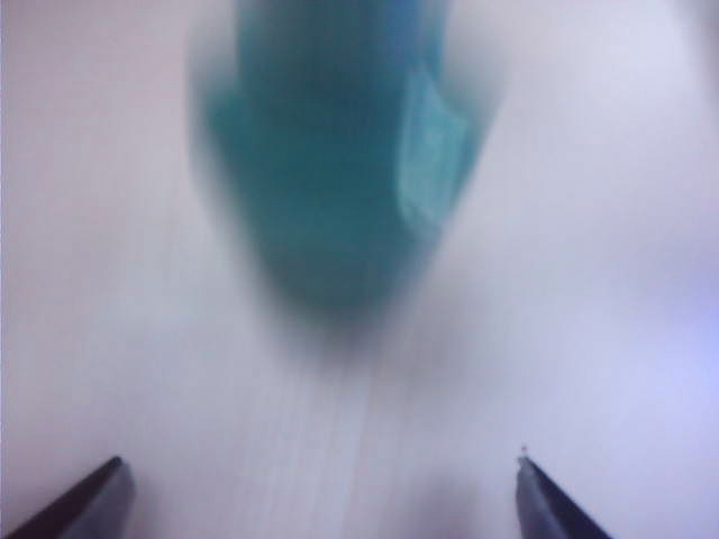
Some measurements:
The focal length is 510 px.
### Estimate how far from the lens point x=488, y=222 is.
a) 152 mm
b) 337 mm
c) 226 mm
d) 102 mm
a)

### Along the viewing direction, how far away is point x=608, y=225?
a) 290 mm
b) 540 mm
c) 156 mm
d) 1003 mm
c)

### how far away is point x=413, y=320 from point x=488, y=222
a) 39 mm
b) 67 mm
a)

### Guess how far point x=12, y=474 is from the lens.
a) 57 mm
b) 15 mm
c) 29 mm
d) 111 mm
d)

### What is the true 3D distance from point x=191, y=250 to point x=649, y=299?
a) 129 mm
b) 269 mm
a)

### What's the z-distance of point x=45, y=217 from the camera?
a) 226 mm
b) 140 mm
b)

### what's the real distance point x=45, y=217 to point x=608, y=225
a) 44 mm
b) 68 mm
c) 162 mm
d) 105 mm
c)

